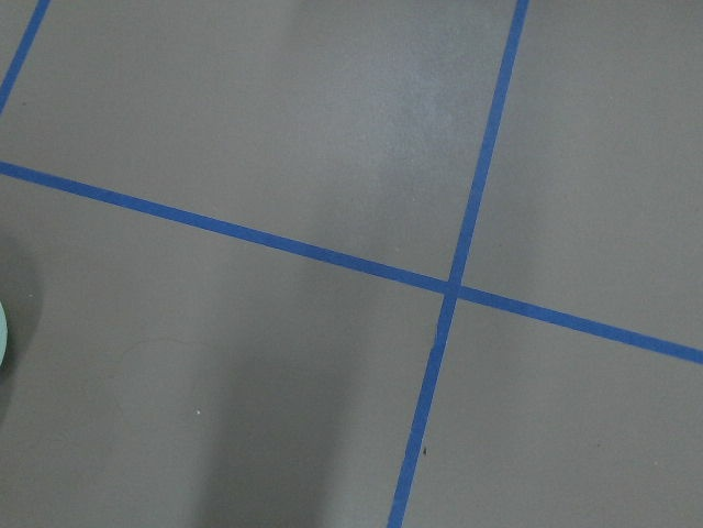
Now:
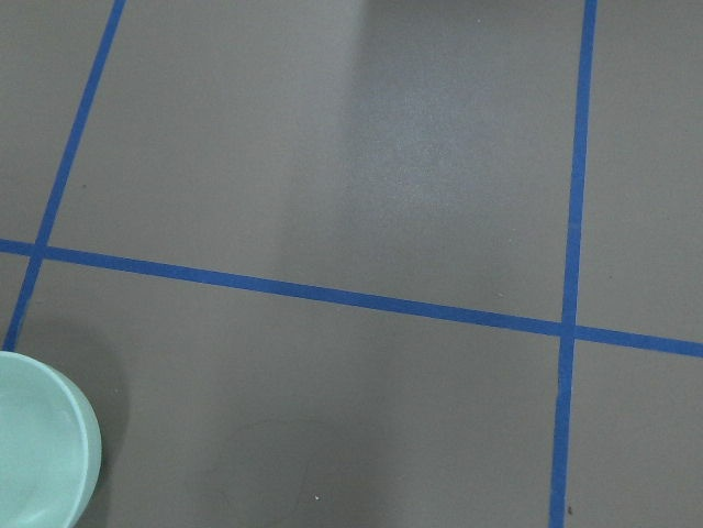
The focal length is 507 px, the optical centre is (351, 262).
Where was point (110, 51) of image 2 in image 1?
out of view
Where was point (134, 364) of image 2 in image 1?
[49, 273]
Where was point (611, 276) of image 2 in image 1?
[501, 245]
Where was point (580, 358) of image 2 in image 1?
[459, 315]
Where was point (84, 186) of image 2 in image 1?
[24, 104]
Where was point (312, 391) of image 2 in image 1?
[208, 316]
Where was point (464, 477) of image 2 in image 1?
[334, 410]
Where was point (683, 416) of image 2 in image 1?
[545, 379]
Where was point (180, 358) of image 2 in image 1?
[92, 272]
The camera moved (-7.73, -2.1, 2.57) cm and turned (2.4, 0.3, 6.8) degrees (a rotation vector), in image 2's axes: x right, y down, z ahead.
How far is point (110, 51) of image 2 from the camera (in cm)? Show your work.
In image 1: out of view, so can't triangulate
Estimated depth ≈ 42.7 cm
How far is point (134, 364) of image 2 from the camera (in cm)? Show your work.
In image 1: (49, 273)
Lens distortion: small
With the camera's turn undone = (49, 273) rotated by (-2.4, -0.3, -6.8) degrees = (49, 330)
Disparity in x = 49 − 134 = -85 px
Pixels from centre = 49 − 351 = -302 px
Depth = (focal length × move right − pixels from centre × move ahead) / disparity = (507 × (-7.73) − (-302) × 2.57) / (-85) = (-3919.11 − (-776.14)) / (-85) = -3142.97 / (-85) = 37.0 cm
